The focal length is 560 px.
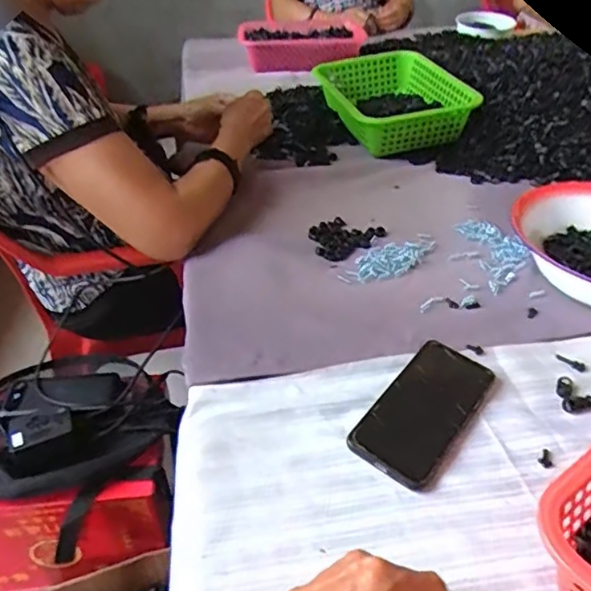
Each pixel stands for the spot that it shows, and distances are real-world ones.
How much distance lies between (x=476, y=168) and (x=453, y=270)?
279 mm

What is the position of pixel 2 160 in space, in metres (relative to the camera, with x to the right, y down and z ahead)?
(-0.335, -0.154, 0.646)

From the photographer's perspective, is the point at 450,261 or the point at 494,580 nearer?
the point at 494,580

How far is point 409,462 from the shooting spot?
47.3 cm

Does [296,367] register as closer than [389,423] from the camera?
No

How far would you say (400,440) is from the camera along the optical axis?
484mm

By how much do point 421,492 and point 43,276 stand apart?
0.570 meters

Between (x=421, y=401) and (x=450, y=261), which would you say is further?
(x=450, y=261)

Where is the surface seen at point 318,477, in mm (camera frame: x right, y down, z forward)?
(19, 150, 466)

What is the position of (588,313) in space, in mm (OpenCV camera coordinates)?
(324, 20, 621)

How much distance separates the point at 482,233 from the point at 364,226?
0.512ft

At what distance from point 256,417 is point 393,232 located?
1.155 ft

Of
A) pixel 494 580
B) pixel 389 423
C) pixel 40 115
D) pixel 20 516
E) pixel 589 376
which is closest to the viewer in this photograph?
pixel 494 580

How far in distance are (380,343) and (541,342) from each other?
0.555 feet

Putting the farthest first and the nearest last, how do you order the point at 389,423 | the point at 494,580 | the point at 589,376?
1. the point at 589,376
2. the point at 389,423
3. the point at 494,580

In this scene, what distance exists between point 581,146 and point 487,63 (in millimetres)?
284

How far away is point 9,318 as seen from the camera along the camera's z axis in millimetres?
1193

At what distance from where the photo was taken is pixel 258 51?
1.241m

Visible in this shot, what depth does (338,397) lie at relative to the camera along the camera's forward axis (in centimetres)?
52.9

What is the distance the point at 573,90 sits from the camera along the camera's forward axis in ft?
2.979

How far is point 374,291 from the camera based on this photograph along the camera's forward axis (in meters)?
0.659

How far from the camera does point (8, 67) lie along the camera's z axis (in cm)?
62.4

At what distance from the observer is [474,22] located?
152.1 centimetres
